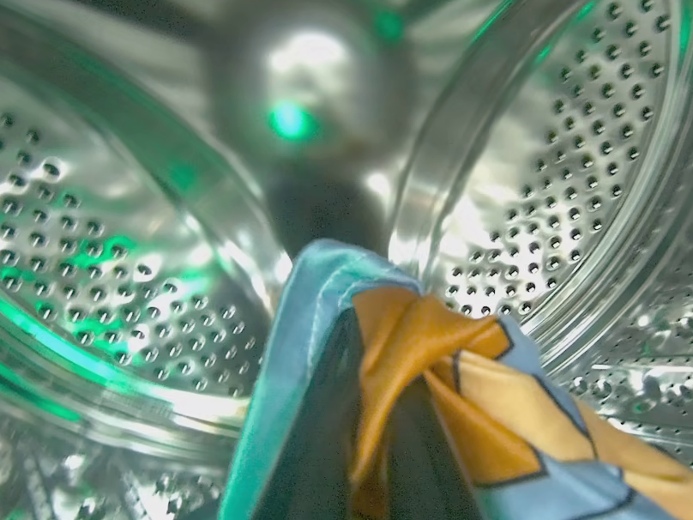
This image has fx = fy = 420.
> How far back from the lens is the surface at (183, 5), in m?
0.207 m
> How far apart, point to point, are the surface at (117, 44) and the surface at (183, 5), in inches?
1.6 in
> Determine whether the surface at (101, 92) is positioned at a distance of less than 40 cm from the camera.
yes
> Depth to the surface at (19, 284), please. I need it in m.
0.284 m
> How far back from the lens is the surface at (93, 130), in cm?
24.1 cm
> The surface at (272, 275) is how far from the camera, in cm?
27.6 cm
